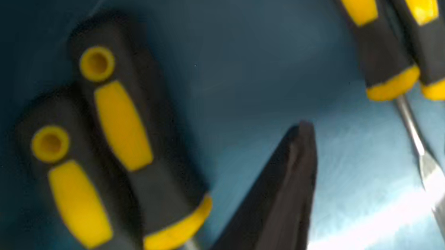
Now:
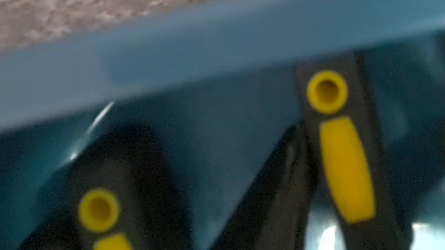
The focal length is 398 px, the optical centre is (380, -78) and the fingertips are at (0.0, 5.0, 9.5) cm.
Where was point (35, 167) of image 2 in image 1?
[40, 43]
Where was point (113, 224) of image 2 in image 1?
[110, 74]
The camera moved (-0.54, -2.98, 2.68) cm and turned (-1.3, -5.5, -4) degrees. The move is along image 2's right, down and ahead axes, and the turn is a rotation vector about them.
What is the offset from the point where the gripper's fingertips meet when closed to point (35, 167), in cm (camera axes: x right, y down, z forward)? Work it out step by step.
Same point in image 1: (40, 43)
Lens distortion: small
With the camera's turn undone = (40, 43) rotated by (1.3, 5.5, 4) degrees = (96, 4)
Parallax in y = 4 − 167 = -163 px
Pixels from centre = 4 − (-78) = 82 px
Depth = (focal length × move down − pixels from centre × move ahead) / parallax = (398 × (-2.98) − 82 × 2.68) / (-163) = (-1186.04 − 219.76) / (-163) = -1405.8 / (-163) = 8.6 cm
Right of the camera ≈ -7.5 cm
Down from the camera ≈ 5.0 cm
Offset = (right, down, depth) − fingertips = (-7.5, 5.0, 8.6) − (0.0, 5.0, 9.5) = (-7.5, 0.0, -0.9) cm
Is that point where the fingertips would close? no
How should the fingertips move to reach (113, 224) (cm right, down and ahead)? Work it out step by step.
Same point in image 1: (110, 74)
Lens distortion: small
With the camera's turn undone = (110, 74) rotated by (1.3, 5.5, 4) degrees = (156, 39)
Parallax in y = 39 − 224 = -185 px
Pixels from centre = 39 − (-78) = 117 px
Depth = (focal length × move down − pixels from centre × move ahead) / parallax = (398 × (-2.98) − 117 × 2.68) / (-185) = (-1186.04 − 313.56) / (-185) = -1499.6 / (-185) = 8.1 cm
Right of the camera ≈ -5.5 cm
Down from the camera ≈ 5.8 cm
Offset = (right, down, depth) − fingertips = (-5.5, 5.8, 8.1) − (0.0, 5.0, 9.5) = (-5.5, 0.8, -1.4) cm
Is that point where the fingertips would close? no
